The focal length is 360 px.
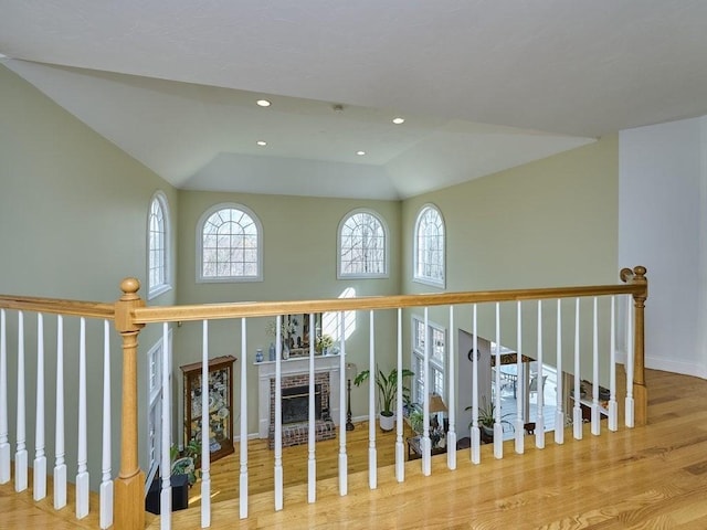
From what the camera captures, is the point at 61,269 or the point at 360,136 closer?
the point at 61,269

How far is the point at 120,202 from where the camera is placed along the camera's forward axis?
3828 mm

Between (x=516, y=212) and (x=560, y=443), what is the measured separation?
329 centimetres

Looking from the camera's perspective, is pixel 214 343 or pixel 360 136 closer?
pixel 360 136

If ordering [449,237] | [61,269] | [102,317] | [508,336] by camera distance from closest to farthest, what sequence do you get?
[102,317] → [61,269] → [508,336] → [449,237]

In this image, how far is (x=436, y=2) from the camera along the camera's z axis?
156 cm

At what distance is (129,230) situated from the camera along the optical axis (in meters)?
4.12

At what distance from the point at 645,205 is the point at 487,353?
3.39 meters

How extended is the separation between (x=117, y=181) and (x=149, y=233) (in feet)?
4.30

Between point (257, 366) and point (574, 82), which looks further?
point (257, 366)

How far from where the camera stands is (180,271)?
6758 millimetres

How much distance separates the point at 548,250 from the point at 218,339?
5.84 m

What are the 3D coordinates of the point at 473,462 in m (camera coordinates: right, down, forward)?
(0.66, 1.08, 1.95)

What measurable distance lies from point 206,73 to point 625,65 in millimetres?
2508

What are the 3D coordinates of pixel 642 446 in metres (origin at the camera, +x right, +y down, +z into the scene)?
(1.71, 1.08, 2.11)

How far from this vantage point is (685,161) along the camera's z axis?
3.19 m

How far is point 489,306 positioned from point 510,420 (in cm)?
307

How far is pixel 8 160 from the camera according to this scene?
2.07 m

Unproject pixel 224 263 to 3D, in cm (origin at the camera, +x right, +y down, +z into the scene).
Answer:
(-259, -3, 716)

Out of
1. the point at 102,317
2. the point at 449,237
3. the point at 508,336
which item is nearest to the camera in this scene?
the point at 102,317

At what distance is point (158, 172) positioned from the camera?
5.17 m

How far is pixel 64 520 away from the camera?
4.80 ft

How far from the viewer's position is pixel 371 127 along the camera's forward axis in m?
4.69
